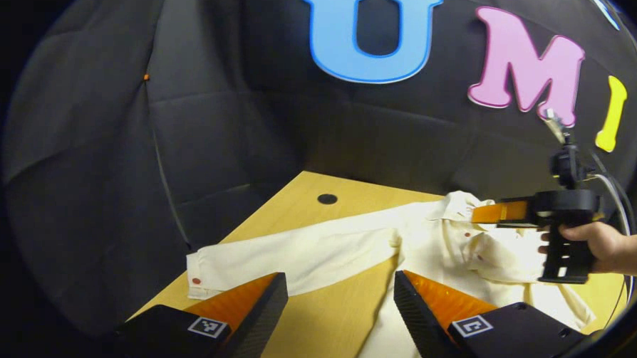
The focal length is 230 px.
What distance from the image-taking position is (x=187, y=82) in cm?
51.2

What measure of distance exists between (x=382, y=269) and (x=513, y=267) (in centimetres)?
24.8

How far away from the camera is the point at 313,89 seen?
54.4cm

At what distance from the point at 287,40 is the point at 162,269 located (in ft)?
2.918

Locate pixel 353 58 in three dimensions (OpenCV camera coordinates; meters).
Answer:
(0.073, -0.315, 0.449)

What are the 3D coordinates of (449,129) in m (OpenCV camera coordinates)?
(0.318, -0.138, 0.477)

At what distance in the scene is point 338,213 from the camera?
20.58 inches

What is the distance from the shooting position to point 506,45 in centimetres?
29.4

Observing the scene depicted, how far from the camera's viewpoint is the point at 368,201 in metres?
0.566

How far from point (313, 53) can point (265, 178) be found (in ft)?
1.592

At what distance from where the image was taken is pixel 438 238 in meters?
0.427

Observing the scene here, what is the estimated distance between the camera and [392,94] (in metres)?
0.484

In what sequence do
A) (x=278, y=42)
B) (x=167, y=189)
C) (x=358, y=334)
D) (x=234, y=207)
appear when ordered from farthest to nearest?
(x=234, y=207) > (x=167, y=189) > (x=278, y=42) > (x=358, y=334)

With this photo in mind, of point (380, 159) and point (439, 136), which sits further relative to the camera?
point (380, 159)

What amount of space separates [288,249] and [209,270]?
159 mm

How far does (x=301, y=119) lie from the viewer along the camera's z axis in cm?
61.2

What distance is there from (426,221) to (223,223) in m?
0.677

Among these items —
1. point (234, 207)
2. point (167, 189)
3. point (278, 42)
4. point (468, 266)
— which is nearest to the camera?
point (468, 266)

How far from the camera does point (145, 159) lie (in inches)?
19.83

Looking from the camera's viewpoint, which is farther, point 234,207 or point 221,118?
point 234,207

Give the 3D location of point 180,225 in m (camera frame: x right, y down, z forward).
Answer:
(-0.461, 0.178, 0.642)

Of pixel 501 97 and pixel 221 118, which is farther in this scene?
pixel 221 118

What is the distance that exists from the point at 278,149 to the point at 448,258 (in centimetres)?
57.7
